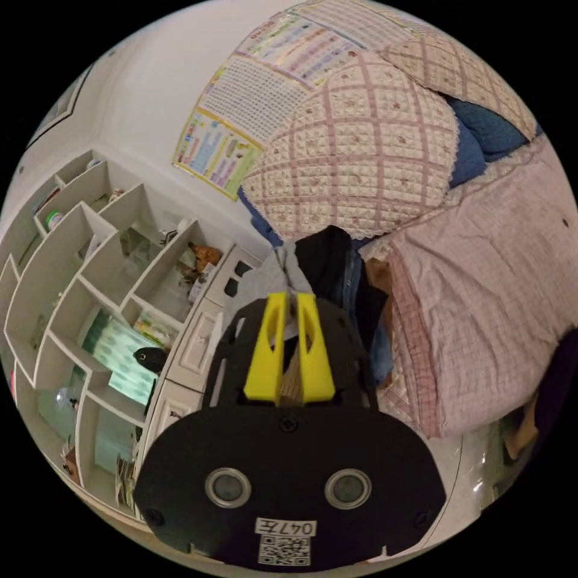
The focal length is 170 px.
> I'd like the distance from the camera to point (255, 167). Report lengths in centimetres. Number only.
93.6
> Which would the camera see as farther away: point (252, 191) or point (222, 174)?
point (222, 174)
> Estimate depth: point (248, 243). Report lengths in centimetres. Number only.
187.3
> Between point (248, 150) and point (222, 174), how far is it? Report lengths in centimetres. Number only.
35.9
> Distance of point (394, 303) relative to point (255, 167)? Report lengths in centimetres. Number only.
117.5
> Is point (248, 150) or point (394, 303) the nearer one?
point (394, 303)
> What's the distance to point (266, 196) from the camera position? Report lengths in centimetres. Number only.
100.9
